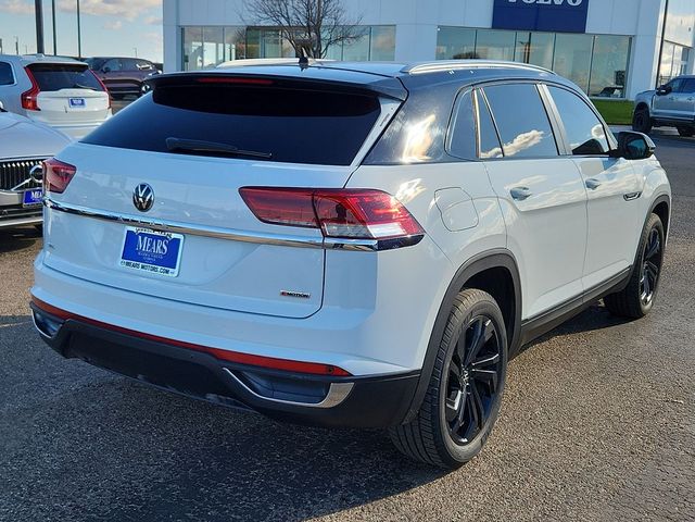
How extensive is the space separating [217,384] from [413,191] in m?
1.03

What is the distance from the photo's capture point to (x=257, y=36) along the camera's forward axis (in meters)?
40.3

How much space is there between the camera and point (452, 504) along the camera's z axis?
10.3 feet

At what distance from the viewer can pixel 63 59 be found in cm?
1201

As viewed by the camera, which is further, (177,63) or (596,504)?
(177,63)

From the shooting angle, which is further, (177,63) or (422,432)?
(177,63)

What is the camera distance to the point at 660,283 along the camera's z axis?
6.99 meters

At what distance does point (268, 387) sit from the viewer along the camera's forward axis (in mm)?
2852

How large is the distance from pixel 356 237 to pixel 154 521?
52.1 inches

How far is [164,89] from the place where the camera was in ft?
11.6

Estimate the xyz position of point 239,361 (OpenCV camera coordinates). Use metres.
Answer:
(-0.39, 0.37, 2.83)

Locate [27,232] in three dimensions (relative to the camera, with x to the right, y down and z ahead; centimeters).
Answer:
(-334, -30, 810)

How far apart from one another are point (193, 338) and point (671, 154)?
745 inches

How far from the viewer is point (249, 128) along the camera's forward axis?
311 cm

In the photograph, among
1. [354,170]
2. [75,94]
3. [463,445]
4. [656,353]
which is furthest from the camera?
[75,94]

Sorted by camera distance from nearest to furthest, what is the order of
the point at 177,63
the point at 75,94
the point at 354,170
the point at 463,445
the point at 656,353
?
the point at 354,170 → the point at 463,445 → the point at 656,353 → the point at 75,94 → the point at 177,63

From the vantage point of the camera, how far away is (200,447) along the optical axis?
3549mm

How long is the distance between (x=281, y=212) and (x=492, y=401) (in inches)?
59.4

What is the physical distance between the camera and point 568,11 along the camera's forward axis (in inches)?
1500

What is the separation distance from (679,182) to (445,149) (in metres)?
12.4

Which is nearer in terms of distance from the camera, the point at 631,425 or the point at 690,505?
the point at 690,505

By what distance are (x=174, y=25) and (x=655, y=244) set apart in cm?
4118

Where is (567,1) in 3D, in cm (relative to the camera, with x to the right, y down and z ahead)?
(1075, -1266, 3791)
